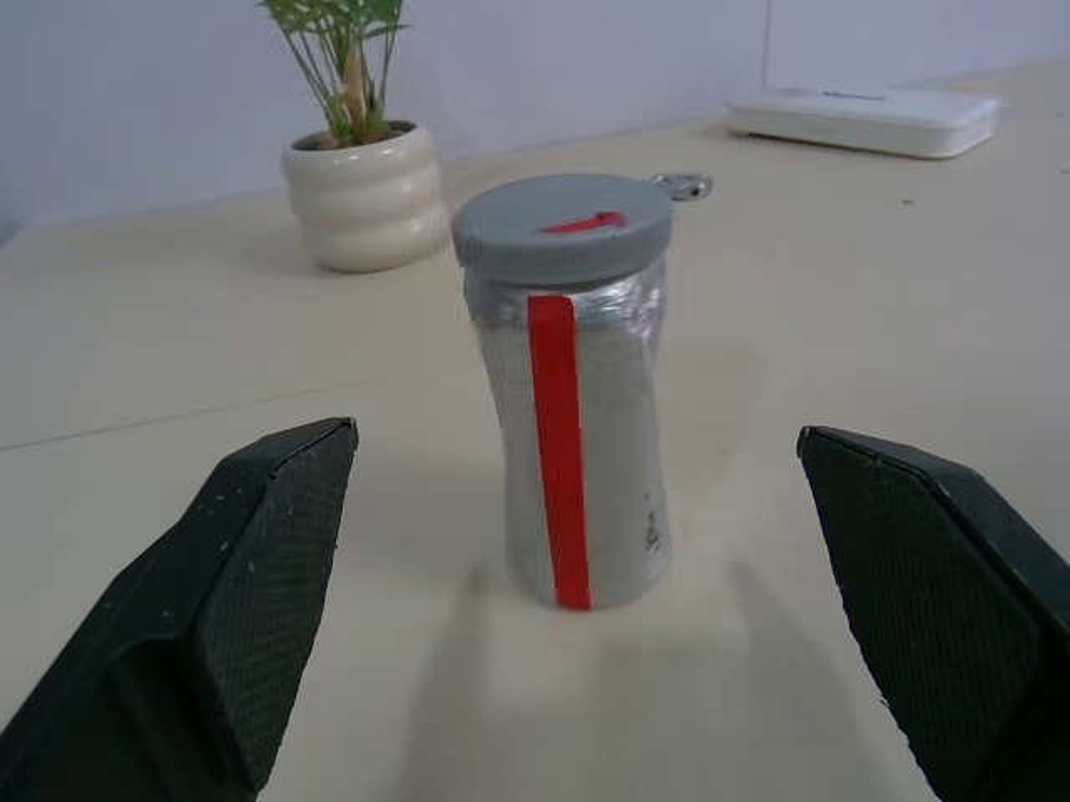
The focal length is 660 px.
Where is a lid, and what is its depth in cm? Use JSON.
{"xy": [552, 229], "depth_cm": 12.6}
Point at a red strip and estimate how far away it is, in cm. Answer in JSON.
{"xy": [552, 318], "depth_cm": 12.7}
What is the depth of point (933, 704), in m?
0.070
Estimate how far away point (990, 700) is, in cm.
6.2
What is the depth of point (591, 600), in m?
0.169
